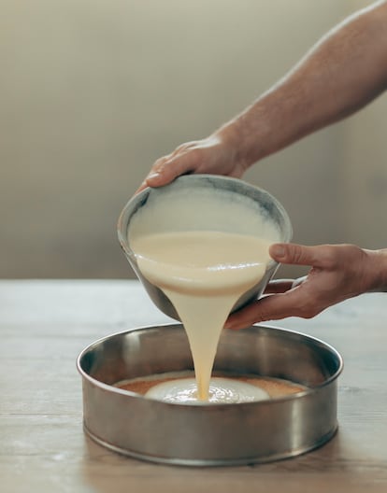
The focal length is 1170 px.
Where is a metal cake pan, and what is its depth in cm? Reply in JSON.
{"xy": [209, 421], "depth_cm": 112.7}
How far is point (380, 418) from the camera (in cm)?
125.4
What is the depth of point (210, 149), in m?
1.501
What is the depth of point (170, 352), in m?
1.432
